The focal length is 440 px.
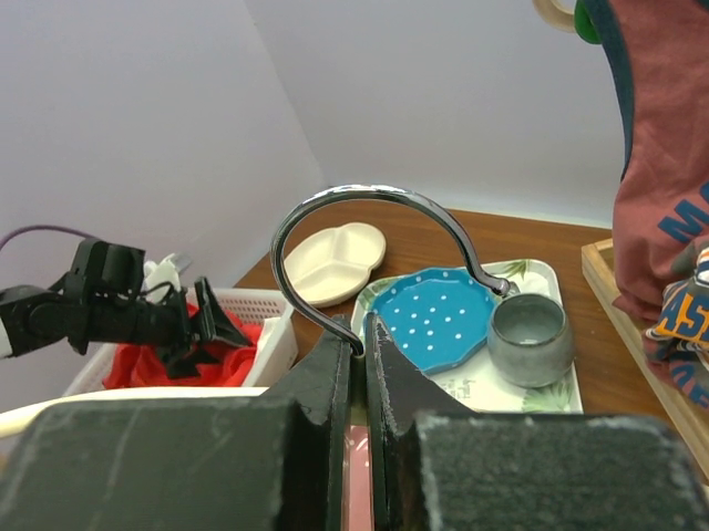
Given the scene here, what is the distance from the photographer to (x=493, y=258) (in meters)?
0.705

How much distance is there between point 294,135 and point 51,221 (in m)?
0.520

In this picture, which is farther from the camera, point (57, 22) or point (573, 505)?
point (57, 22)

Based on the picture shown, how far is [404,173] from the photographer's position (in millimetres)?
911

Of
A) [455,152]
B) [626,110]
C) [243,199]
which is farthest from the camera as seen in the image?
[243,199]

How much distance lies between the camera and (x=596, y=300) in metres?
0.580

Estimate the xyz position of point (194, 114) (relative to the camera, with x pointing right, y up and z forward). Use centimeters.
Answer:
(-31.7, 29.6, 81.2)

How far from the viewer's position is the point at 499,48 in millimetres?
620

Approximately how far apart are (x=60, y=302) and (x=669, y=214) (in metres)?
0.572

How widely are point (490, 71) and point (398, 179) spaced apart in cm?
32.5

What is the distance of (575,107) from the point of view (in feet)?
2.014

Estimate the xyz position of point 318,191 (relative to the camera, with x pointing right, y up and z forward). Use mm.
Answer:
(-112, 201, 1092)

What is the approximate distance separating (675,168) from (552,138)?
369 millimetres

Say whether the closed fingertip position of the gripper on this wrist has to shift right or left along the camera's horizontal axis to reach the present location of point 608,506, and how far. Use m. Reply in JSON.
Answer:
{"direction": "right", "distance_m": 0.018}

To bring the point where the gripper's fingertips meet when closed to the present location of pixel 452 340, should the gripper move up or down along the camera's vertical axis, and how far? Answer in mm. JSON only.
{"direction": "down", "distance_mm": 75}

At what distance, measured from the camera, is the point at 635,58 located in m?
0.304

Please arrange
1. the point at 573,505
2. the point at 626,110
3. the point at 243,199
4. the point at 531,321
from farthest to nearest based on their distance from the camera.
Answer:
1. the point at 243,199
2. the point at 531,321
3. the point at 626,110
4. the point at 573,505

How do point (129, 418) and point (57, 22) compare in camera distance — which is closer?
point (129, 418)

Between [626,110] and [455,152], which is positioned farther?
[455,152]

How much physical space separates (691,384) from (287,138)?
2.855ft

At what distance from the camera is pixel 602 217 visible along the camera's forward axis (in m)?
0.689

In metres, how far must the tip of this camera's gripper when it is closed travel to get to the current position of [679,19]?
0.301

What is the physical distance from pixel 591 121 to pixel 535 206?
0.179 metres

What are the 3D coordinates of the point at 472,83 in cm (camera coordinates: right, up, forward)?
(17.2, 29.8, 68.3)

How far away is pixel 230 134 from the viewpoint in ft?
2.879

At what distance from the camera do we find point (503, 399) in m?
0.516

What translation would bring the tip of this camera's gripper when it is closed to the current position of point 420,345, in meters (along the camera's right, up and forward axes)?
(0.081, -0.085, 0.459)
